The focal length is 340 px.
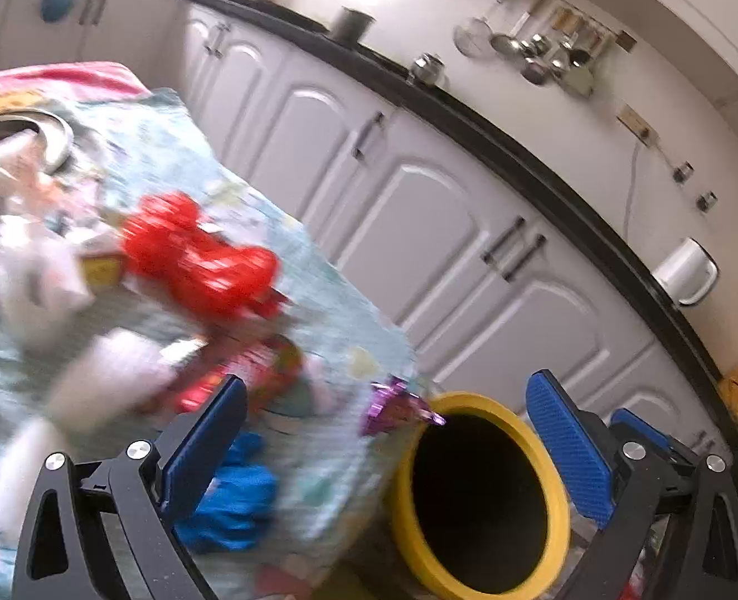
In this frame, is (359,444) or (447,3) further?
(447,3)

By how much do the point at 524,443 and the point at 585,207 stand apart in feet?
3.096

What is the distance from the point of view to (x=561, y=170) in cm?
101.5

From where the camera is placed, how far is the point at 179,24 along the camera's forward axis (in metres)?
0.943

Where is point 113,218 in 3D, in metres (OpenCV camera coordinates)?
(-0.221, -0.067, 0.229)

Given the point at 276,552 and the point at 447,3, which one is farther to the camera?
the point at 447,3

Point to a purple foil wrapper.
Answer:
(397, 408)

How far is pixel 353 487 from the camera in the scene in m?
0.201

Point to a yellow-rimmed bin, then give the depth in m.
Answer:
(481,500), 0.439 m

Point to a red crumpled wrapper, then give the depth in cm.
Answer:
(199, 257), 21.3 cm

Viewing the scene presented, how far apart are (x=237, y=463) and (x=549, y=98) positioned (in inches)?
51.87

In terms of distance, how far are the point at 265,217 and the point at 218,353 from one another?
185 millimetres

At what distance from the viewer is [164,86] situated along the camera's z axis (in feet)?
3.589

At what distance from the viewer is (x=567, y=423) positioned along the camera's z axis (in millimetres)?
81

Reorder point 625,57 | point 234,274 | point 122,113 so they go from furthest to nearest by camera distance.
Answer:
point 625,57 > point 122,113 > point 234,274

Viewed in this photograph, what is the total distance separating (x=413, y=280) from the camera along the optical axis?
0.828 meters

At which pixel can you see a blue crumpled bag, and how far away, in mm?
(236, 489), 138 mm

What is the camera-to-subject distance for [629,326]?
593 mm

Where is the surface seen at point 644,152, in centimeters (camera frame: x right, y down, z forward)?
(95.6, -50.4, 82.2)

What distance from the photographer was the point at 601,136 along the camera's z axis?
0.890 m

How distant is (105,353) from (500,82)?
4.391 feet

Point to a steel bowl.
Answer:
(4,154)
